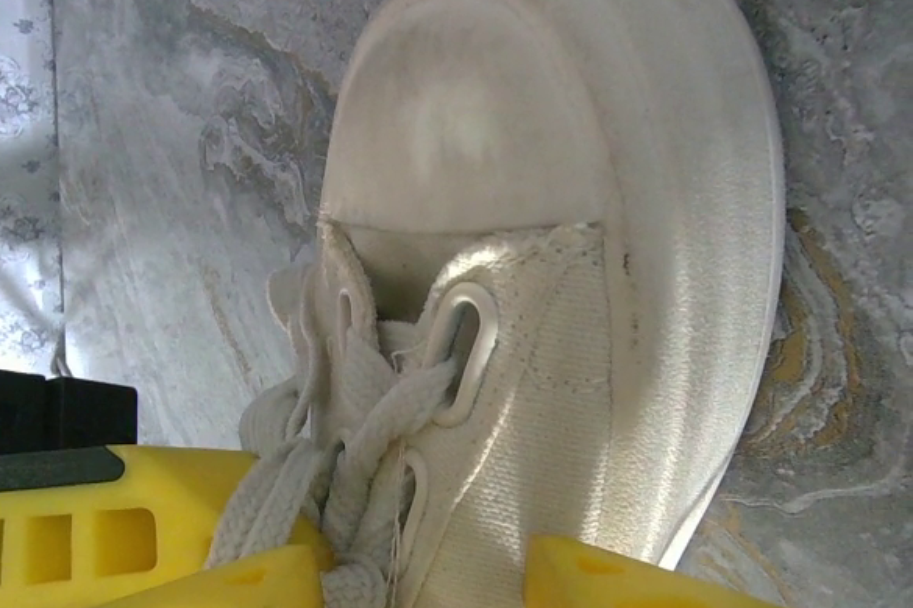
Question: How far do I need to slide sideways to line up with the shoe located at (570, 198)?
Answer: Right: 0.020 metres.

Question: Along the gripper's forward direction, how far do the fingertips have left to the shoe located at (570, 198)?
Answer: 0.014 metres.

